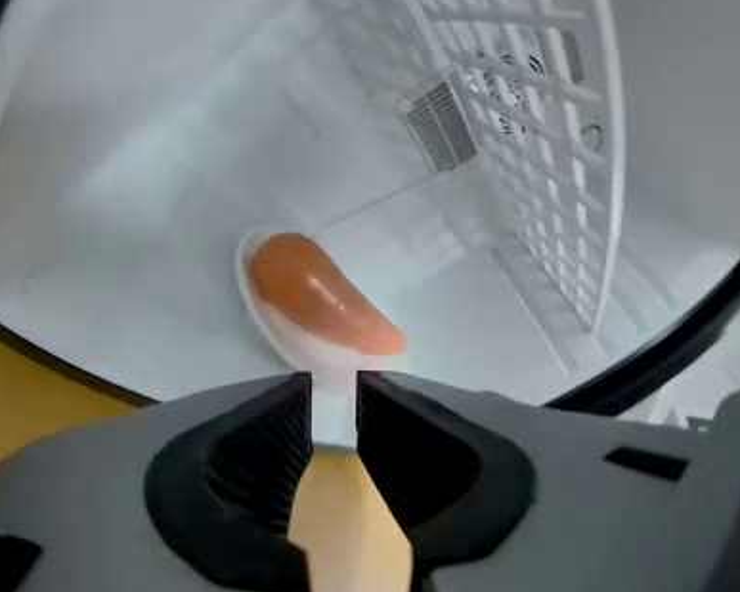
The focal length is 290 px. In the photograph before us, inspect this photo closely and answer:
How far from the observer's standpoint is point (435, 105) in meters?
0.23

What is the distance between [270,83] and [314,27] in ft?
0.18

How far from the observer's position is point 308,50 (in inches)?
6.48

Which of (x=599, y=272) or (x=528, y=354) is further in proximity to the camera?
(x=528, y=354)

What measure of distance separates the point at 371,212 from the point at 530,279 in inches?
7.94

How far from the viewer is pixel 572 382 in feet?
0.86

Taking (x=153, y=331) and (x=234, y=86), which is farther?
(x=234, y=86)

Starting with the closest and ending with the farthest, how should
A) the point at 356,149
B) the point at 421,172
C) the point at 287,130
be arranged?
the point at 287,130 → the point at 356,149 → the point at 421,172

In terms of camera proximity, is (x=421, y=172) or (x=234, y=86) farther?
(x=421, y=172)

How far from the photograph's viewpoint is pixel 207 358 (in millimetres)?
130

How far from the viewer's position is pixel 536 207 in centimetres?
23.3

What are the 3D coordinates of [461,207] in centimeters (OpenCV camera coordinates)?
(11.2, -10.3, 32.9)

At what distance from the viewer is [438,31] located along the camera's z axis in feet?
0.56

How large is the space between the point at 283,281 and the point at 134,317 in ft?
0.26

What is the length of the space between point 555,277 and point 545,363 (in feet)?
0.30

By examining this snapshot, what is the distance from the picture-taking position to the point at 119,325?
9.2 cm

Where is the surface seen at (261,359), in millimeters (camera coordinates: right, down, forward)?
(-62, 39, 162)

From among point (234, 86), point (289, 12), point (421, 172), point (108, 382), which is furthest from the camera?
point (421, 172)

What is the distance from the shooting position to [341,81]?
0.626 feet

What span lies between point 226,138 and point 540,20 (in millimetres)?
233

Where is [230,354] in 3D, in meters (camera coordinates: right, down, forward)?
(-0.072, 0.033, 0.143)

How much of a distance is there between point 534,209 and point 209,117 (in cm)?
29.5

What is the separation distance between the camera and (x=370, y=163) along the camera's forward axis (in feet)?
0.85
